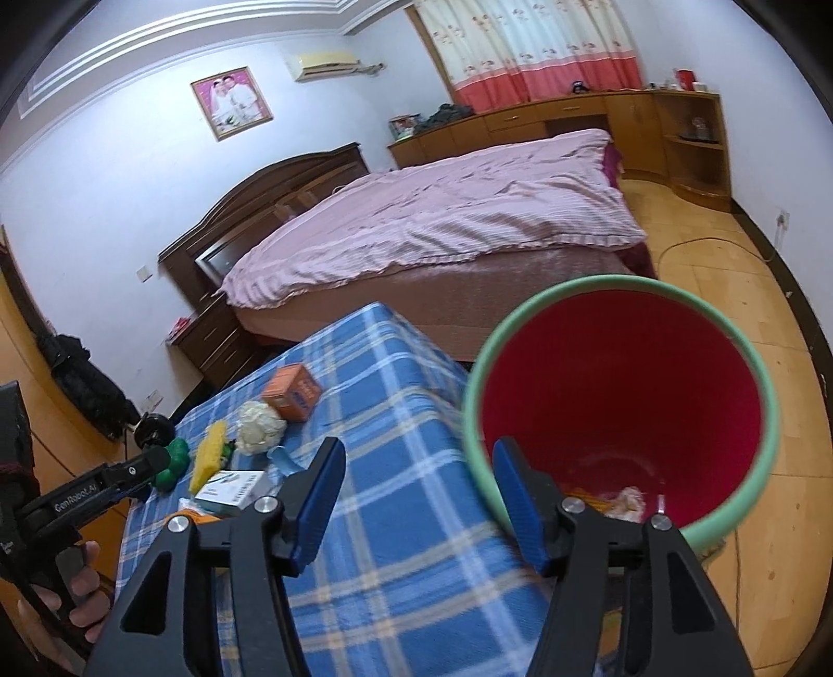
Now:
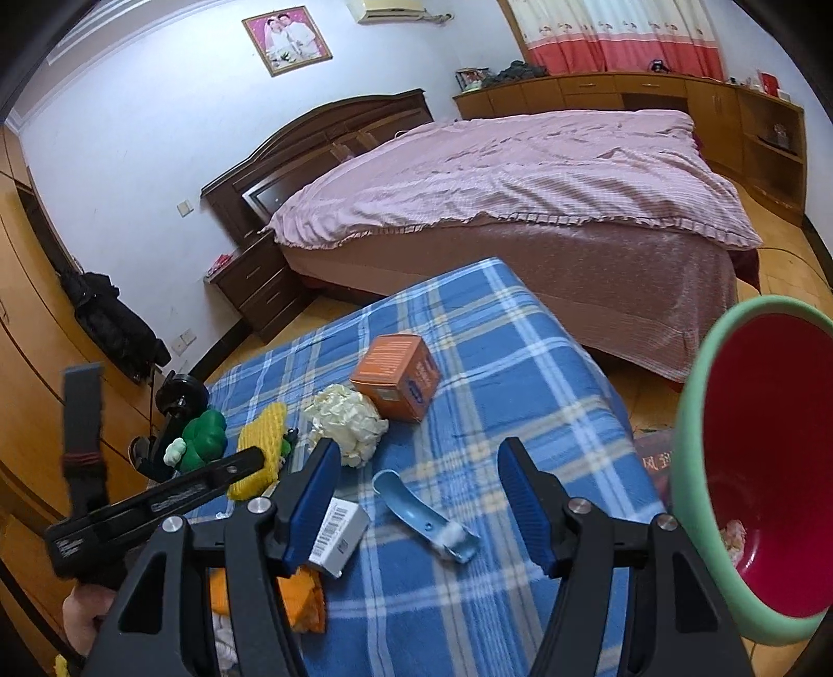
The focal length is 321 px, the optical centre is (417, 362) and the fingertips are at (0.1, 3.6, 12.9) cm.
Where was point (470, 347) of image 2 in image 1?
[344, 368]
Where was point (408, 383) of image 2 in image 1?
[293, 393]
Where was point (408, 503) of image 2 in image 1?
[292, 468]
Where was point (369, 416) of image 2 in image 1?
[271, 416]
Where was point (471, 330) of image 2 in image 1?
[346, 357]
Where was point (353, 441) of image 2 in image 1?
[261, 433]
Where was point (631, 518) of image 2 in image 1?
[426, 461]
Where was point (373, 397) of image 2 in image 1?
[275, 406]
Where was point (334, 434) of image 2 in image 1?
[249, 428]
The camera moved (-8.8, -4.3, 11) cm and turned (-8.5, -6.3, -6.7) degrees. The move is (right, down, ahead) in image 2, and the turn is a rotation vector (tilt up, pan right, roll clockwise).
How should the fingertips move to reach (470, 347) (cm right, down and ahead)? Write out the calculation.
Match in image 1: (344, 368)
Lens distortion: small
With the camera's turn undone = (344, 368) rotated by (8.5, 6.3, 6.7) degrees = (382, 314)
Disparity in x = 382 − 470 = -88 px
Pixels from centre = 382 − 417 = -35 px
Depth = (focal length × move right − pixels from centre × move ahead) ÷ disparity = (321 × (-8.8) − (-35) × 11) ÷ (-88) = (-2824.8 − (-385)) ÷ (-88) = -2439.8 ÷ (-88) = 27.7 cm
Right of the camera = (x − centre x) × depth ÷ focal length = (470 − 417) × 27.7 ÷ 321 = 4.6 cm
Down from the camera = (y − centre y) × depth ÷ focal length = (347 − 362) × 27.7 ÷ 321 = -1.3 cm
Offset = (right, down, depth) − fingertips = (4.6, -1.3, 27.7) − (0.1, 3.6, 12.9) = (4.5, -4.9, 14.8) cm
Between the fingers? no
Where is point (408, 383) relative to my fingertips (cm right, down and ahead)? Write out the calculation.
Match in image 1: (293, 393)
Lens distortion: too large to triangulate
Estimated depth ≈ 22.1 cm
Right of the camera = (x − centre x) × depth ÷ focal length = (408 − 417) × 22.1 ÷ 321 = -0.6 cm
Down from the camera = (y − centre y) × depth ÷ focal length = (383 − 362) × 22.1 ÷ 321 = 1.4 cm
Offset = (right, down, depth) − fingertips = (-0.6, 1.4, 22.1) − (0.1, 3.6, 12.9) = (-0.7, -2.2, 9.2) cm
Between the fingers? no
